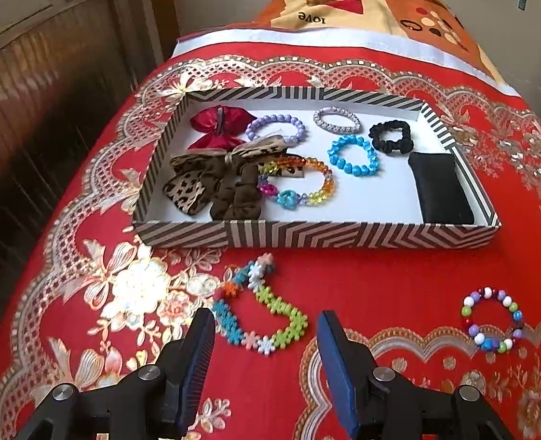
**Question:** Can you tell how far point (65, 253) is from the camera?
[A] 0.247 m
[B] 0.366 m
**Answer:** A

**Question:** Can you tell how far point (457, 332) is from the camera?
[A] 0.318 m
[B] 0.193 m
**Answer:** B

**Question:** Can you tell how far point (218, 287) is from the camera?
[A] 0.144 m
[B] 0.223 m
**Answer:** B

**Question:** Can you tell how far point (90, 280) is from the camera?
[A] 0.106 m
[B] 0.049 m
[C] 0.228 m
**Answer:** C

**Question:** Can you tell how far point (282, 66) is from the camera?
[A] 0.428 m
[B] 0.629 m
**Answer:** A

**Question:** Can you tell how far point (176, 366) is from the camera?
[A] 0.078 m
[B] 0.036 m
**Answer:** A

